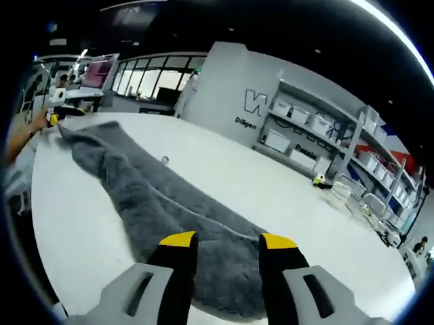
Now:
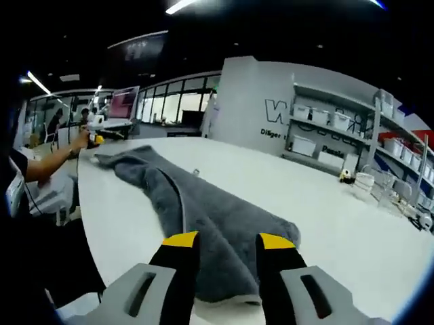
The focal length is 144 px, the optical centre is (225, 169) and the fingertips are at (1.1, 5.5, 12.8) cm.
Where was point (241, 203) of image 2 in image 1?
[215, 206]
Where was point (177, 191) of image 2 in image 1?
[142, 184]
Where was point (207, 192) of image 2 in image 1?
[178, 189]
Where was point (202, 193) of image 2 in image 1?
[172, 189]
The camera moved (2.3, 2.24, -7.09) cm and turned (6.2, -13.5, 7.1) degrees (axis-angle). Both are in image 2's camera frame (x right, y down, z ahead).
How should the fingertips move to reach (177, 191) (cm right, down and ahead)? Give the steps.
Match in image 1: (142, 184)
Lens distortion: too large to triangulate
Depth ~ 28.2 cm
Right of the camera ~ -9.9 cm
Down from the camera ~ 4.5 cm
From the fingertips = (right, down, depth) - fingertips = (-9.9, 4.5, 28.2) - (1.1, 5.5, 12.8) = (-11.0, -1.0, 15.4) cm
Between the fingers? no
